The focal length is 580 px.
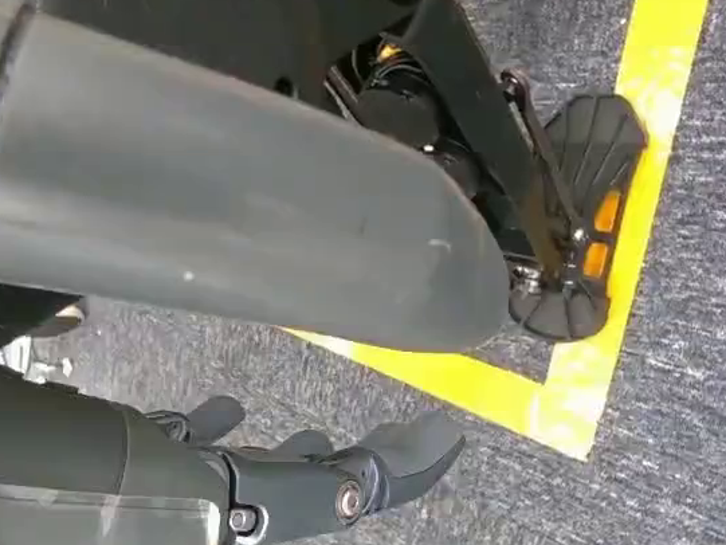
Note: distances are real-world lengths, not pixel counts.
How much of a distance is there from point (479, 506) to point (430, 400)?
0.09m

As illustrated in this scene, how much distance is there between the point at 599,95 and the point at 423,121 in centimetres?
17.6

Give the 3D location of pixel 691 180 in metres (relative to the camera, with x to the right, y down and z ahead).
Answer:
(0.190, -0.053, 0.359)

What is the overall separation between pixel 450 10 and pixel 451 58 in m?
0.02

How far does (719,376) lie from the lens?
13.57 inches

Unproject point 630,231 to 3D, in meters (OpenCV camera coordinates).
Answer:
(0.164, -0.025, 0.378)

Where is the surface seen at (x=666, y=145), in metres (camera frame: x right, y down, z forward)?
(0.179, -0.076, 0.366)

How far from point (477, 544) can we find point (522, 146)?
0.30 m

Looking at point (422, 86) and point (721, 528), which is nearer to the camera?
point (422, 86)

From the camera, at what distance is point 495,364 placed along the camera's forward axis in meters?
0.44

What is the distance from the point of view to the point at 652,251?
371 millimetres

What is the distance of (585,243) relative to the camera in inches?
14.83

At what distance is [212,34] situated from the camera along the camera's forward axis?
4.88 inches

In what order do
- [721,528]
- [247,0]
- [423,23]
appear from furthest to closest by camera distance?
[721,528] → [423,23] → [247,0]

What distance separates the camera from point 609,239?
1.235 feet

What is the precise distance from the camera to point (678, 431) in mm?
356

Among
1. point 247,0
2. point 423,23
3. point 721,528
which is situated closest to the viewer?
point 247,0

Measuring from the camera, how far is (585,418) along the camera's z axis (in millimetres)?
392

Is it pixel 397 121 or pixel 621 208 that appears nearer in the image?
pixel 397 121

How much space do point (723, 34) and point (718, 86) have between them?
0.03m

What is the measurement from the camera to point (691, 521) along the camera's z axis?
1.135 ft

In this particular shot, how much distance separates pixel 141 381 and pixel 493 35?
24.09 inches

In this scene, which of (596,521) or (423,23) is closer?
(423,23)
